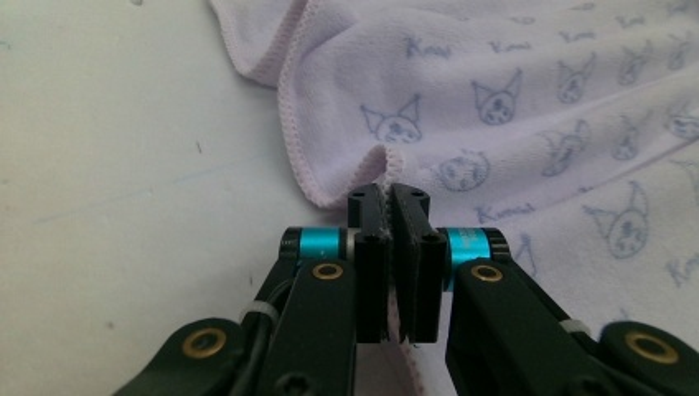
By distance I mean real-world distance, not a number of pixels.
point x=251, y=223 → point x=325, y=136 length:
4.0 centimetres
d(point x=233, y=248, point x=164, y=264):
2.1 centimetres
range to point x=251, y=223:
12.2 centimetres
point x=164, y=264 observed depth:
10.9 centimetres
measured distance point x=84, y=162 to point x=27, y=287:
4.5 centimetres
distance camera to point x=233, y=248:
11.6 centimetres
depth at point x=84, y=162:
12.3 centimetres
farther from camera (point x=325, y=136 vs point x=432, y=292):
Point x=325, y=136
